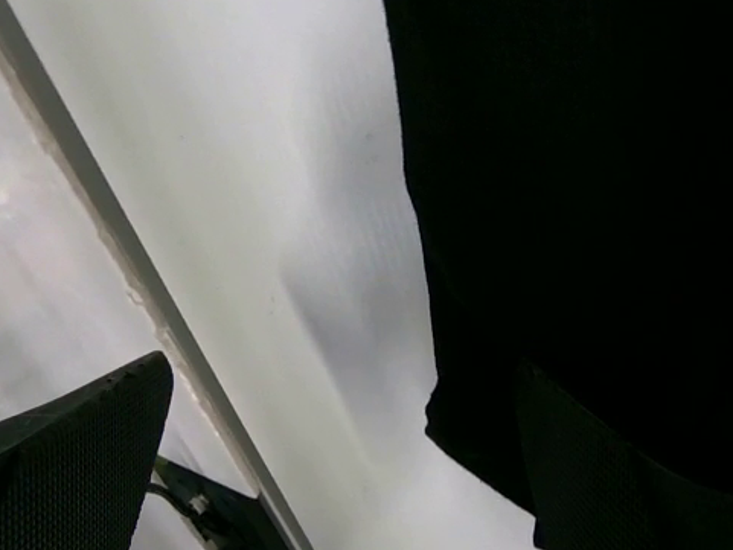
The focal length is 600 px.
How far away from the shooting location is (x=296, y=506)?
0.30 metres

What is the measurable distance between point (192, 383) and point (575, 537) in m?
0.20

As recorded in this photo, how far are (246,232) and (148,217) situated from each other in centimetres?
4.9

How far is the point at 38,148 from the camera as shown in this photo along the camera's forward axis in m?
0.21

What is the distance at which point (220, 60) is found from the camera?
14.8 centimetres

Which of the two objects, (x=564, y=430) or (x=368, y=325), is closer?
(x=564, y=430)

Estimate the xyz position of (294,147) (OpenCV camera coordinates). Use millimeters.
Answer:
(-18, -32, 152)

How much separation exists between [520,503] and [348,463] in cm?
8.5

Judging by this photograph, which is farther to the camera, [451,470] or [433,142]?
[451,470]

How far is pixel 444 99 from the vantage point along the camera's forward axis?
4.44 inches

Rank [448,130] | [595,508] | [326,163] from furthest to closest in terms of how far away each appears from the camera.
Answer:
[326,163], [448,130], [595,508]

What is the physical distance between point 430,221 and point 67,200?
154 mm

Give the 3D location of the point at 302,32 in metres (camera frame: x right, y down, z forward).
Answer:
(-0.014, -0.053, 0.131)

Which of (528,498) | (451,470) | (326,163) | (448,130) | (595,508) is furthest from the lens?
(451,470)

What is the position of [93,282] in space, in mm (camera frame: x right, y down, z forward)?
(-117, 3, 254)

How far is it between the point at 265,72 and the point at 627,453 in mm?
112

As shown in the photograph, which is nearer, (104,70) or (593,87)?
(593,87)

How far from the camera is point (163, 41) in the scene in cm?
15.5

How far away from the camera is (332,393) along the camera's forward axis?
0.702 feet

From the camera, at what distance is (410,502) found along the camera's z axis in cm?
23.0

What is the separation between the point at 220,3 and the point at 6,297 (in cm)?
27.6

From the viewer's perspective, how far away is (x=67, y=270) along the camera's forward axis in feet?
0.86

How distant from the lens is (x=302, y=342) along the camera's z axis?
20.4cm
